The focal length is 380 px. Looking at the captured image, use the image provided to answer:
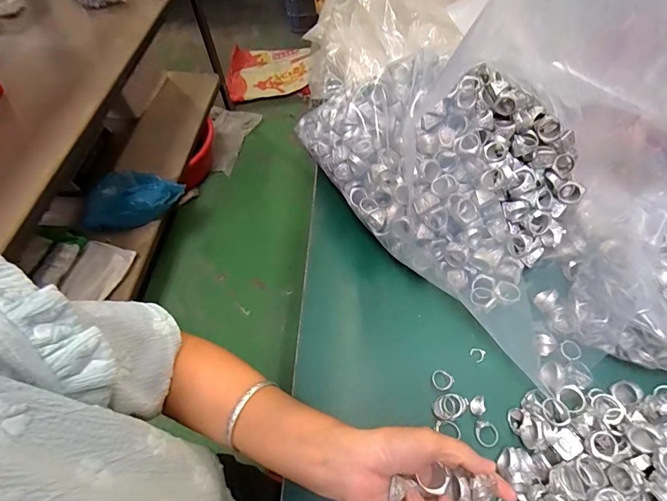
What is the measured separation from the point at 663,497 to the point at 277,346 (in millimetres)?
973

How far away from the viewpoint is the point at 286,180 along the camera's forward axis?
1.485 metres

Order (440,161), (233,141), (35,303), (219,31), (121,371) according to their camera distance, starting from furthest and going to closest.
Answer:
(219,31), (233,141), (440,161), (121,371), (35,303)

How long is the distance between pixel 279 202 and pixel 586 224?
1.120m

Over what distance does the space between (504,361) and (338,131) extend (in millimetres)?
329

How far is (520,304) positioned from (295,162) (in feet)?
3.920

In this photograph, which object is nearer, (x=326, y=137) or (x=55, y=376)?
(x=55, y=376)

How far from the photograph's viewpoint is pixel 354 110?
0.458 meters

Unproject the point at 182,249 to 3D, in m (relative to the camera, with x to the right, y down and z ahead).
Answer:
(-0.533, -0.004, 1.347)

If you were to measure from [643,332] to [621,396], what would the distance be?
0.071m

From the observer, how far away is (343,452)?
29.0 cm

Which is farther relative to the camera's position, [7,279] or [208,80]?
[208,80]

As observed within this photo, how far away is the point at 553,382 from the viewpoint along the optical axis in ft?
1.273

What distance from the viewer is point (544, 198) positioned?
17.64 inches

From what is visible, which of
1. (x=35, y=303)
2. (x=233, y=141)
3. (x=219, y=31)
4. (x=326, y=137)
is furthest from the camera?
(x=219, y=31)

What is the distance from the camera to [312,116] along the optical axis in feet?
1.904

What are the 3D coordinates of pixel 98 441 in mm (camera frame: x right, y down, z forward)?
(-137, 111, 222)

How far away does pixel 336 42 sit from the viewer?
63.6cm

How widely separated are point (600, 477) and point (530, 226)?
0.810 ft

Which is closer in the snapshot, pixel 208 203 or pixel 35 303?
pixel 35 303

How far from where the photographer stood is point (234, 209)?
1456 mm

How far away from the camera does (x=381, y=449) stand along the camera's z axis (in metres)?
0.287

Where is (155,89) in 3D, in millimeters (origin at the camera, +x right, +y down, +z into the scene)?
(-658, -594, 1397)
